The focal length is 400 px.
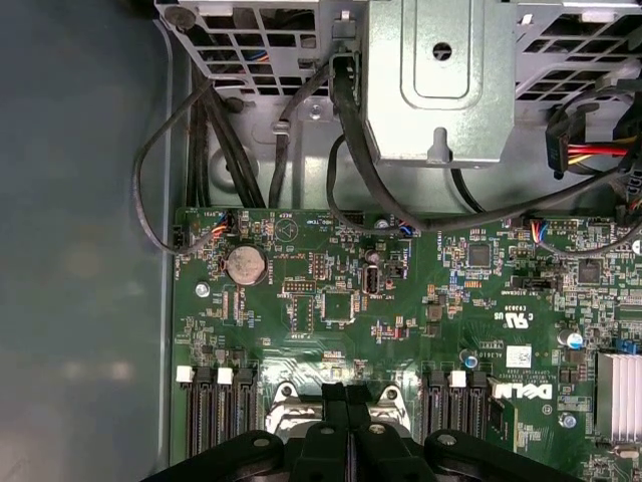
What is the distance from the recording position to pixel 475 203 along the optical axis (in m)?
0.21

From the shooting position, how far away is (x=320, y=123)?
224mm

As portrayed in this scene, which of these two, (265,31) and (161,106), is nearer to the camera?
(265,31)

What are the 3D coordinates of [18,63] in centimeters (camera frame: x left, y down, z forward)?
(8.2, -5.0, 10.7)

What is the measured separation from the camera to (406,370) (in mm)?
210

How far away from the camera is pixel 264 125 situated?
23.0 centimetres

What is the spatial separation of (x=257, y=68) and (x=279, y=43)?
2.6cm

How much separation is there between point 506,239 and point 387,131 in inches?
4.55

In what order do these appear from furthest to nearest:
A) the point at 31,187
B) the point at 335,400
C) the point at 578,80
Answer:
the point at 578,80 → the point at 335,400 → the point at 31,187

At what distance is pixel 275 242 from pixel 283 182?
0.124ft

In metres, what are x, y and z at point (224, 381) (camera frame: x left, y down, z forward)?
(0.048, 0.067, 0.195)

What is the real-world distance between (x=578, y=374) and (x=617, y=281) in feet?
0.17

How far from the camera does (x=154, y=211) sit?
0.639ft

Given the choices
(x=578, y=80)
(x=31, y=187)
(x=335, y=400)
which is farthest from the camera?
(x=578, y=80)

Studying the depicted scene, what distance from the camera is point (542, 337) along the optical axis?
0.21 m

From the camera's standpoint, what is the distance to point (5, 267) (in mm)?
104

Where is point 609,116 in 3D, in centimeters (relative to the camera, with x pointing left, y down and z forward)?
(-16.2, -7.3, 22.1)

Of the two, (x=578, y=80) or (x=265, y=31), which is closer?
(x=265, y=31)

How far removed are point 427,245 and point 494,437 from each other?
0.10m

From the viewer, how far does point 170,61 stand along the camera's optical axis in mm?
204

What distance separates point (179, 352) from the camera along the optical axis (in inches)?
8.35

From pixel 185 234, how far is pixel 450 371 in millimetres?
157
